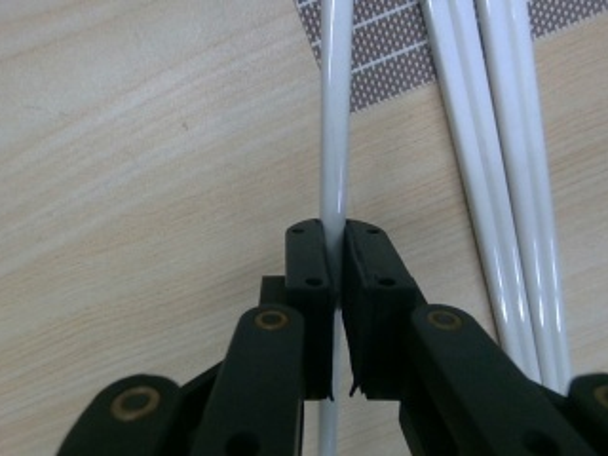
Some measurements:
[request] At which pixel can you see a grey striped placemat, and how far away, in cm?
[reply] (392,57), 13.5 cm
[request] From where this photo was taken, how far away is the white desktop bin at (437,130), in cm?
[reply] White desktop bin not found
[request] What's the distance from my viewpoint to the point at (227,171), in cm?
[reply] 14.0 cm
